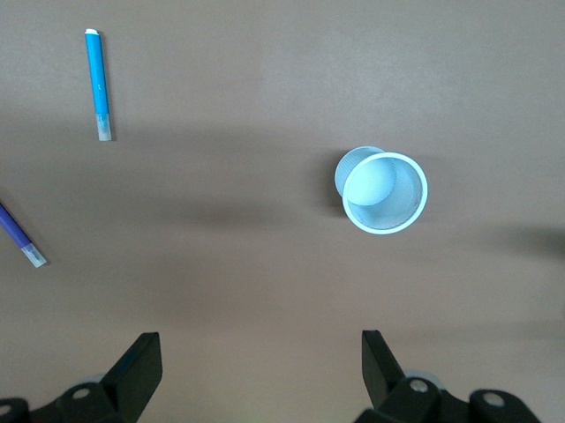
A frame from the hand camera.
left or right from the jaws to the pale blue cup seen at [381, 185] - right
the blue marker seen at [91, 35] left or right of hand - left
forward reach from the fingertips to the blue marker seen at [91, 35] - 0.272 metres
